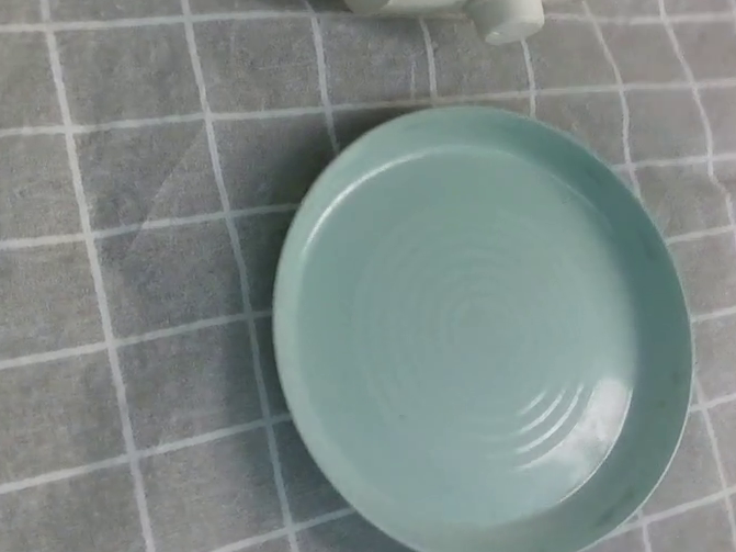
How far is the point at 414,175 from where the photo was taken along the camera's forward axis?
1.283ft

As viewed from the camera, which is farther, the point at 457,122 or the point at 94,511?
the point at 457,122

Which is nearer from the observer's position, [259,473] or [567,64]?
[259,473]

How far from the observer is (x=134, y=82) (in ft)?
1.185

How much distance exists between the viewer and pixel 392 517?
36.2 cm

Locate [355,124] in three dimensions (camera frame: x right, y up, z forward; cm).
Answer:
(-0.5, 5.9, 38.9)

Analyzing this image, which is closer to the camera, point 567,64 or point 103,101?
point 103,101

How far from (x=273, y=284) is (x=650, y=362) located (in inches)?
6.30

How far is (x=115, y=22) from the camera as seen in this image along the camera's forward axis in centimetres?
36.3

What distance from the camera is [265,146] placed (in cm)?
37.3

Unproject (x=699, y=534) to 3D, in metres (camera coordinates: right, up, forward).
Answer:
(0.145, -0.114, 0.427)

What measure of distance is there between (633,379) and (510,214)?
8.5 centimetres

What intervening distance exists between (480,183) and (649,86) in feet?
0.373

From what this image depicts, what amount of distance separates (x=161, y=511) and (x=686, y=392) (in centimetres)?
20.7

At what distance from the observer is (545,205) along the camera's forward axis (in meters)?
0.408

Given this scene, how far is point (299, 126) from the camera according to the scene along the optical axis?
1.245ft

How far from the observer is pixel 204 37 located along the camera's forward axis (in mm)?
373

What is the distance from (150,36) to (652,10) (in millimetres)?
239

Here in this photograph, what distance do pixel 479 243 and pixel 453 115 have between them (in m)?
0.052

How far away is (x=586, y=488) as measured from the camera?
15.33 inches

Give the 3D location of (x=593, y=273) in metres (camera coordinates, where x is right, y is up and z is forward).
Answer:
(0.095, 0.001, 0.408)
